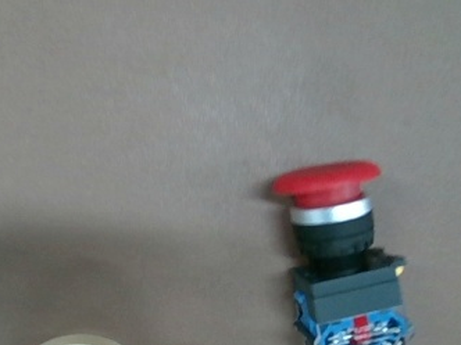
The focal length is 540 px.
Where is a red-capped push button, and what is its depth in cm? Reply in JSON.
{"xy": [332, 183], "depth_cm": 18.0}
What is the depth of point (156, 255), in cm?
21.1
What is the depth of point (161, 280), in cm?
21.2
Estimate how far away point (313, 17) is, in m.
0.206
